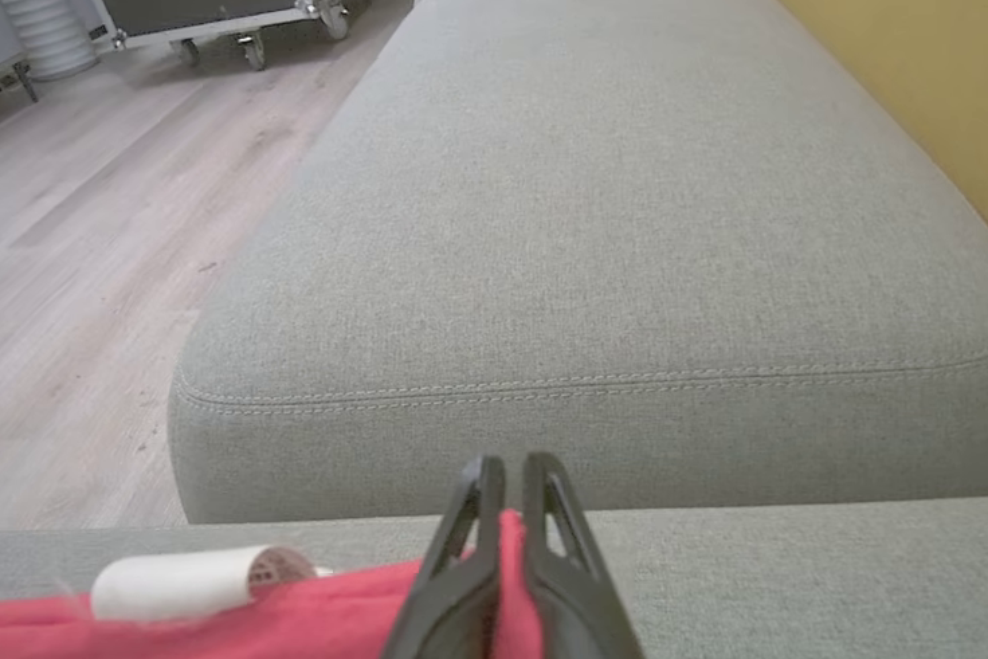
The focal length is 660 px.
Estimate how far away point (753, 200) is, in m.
0.425
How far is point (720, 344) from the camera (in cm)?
35.5
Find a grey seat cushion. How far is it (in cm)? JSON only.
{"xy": [620, 257], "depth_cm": 39.8}
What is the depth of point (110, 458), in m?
0.884
